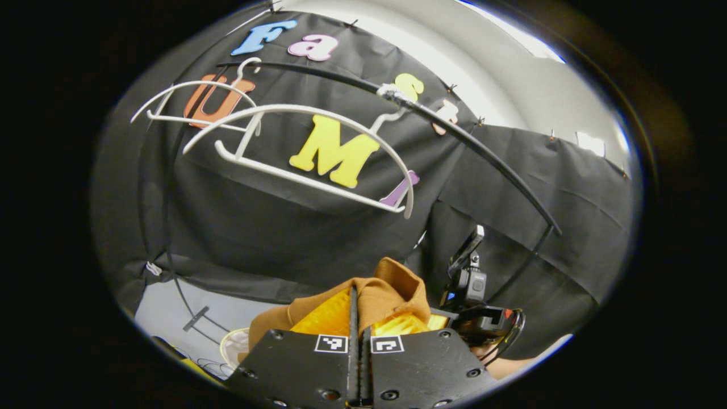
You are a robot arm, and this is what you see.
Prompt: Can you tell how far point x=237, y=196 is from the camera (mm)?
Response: About 678 millimetres.

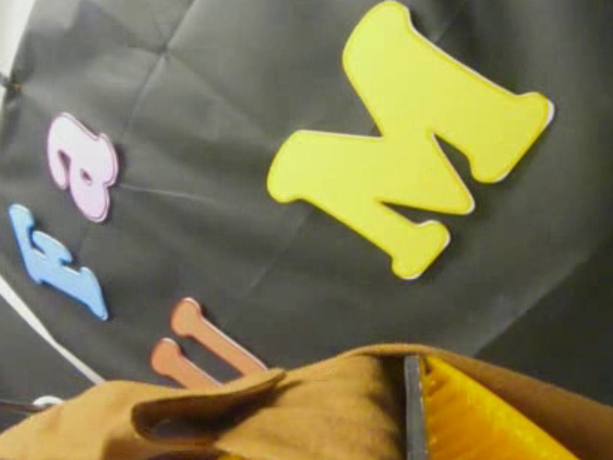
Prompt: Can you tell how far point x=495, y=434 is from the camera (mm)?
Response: About 94 millimetres.

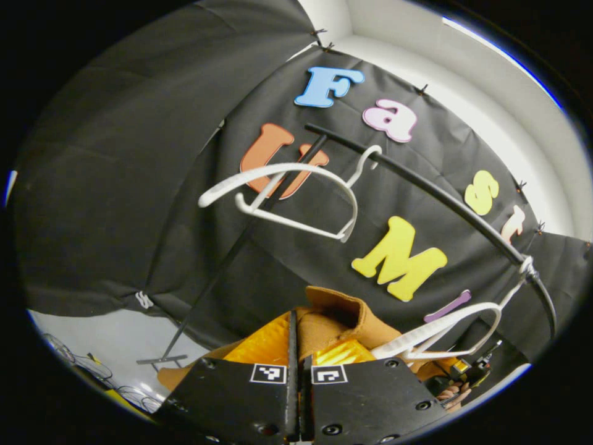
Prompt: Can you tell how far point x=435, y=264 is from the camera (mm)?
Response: About 642 millimetres.

